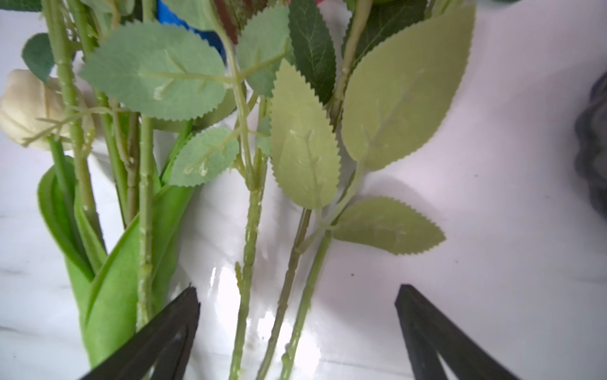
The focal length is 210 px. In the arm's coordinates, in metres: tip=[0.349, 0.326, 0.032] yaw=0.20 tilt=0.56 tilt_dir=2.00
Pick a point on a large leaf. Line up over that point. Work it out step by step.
Large leaf: at (152, 65)
Going straight down, the gripper lands at: (301, 288)
Error right in the image ≈ -0.047 m
Error up in the image ≈ 0.086 m
Image right, in the arm's axes = (cos(yaw), sin(yaw)) = (cos(0.20), sin(0.20)) = (0.980, 0.199)
Image up, in the arm's axes = (-sin(yaw), cos(yaw)) = (-0.199, 0.980)
Move = error right × image right + error up × image up = -0.047 × (0.980, 0.199) + 0.086 × (-0.199, 0.980) = (-0.063, 0.075) m
Goal = tip + move = (0.349, 0.326) + (-0.063, 0.075) = (0.286, 0.401) m
Length of the move = √((-0.063)² + 0.075²) = 0.098 m
Lined up to begin with (within 0.02 m)? 0.098 ≥ 0.02, so no
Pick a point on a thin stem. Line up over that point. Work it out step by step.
Thin stem: at (319, 259)
Going straight down, the gripper lands at: (301, 288)
Error right in the image ≈ 0.008 m
Error up in the image ≈ 0.016 m
Image right, in the arm's axes = (cos(yaw), sin(yaw)) = (cos(0.20), sin(0.20)) = (0.980, 0.199)
Image up, in the arm's axes = (-sin(yaw), cos(yaw)) = (-0.199, 0.980)
Move = error right × image right + error up × image up = 0.008 × (0.980, 0.199) + 0.016 × (-0.199, 0.980) = (0.005, 0.017) m
Goal = tip + move = (0.349, 0.326) + (0.005, 0.017) = (0.354, 0.343) m
Length of the move = √(0.005² + 0.017²) = 0.018 m
Lined up to begin with (within 0.02 m)? 0.018 < 0.02, so yes
